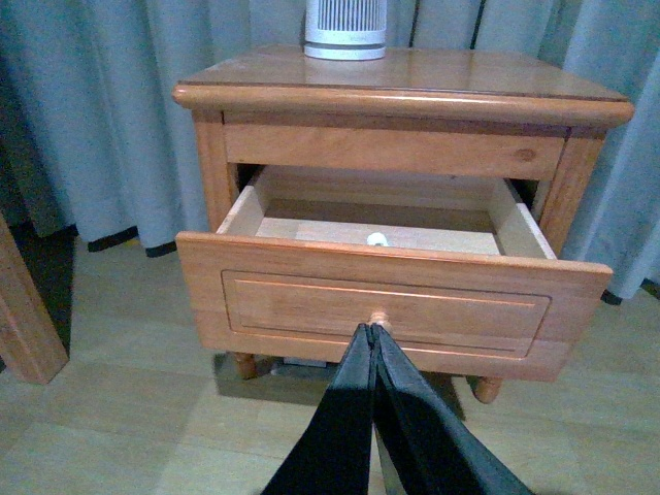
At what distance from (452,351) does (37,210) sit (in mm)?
1066

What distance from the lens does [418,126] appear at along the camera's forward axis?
44.3 cm

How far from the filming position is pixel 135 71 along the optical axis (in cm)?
79.4

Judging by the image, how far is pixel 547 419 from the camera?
26.13 inches

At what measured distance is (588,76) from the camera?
0.699 meters

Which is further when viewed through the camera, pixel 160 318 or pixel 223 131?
pixel 160 318

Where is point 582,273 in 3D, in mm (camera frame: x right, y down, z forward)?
(209, 17, 337)

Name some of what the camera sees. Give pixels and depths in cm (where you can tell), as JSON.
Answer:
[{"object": "medicine bottle", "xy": [378, 240]}, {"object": "nightstand", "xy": [464, 84]}, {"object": "open drawer", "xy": [259, 299], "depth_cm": 39.3}]

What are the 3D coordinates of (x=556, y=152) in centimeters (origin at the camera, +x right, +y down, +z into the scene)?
(24.6, -11.0, 44.4)

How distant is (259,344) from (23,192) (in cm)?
88.9

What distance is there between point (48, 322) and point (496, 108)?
0.755m

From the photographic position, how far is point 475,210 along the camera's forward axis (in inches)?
24.97

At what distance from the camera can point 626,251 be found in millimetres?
880

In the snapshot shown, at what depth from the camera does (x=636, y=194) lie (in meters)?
0.818

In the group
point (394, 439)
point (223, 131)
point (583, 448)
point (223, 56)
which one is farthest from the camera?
point (223, 56)

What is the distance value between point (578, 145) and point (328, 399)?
18.56 inches

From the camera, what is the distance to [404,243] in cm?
55.6

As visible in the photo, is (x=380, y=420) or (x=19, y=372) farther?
(x=19, y=372)
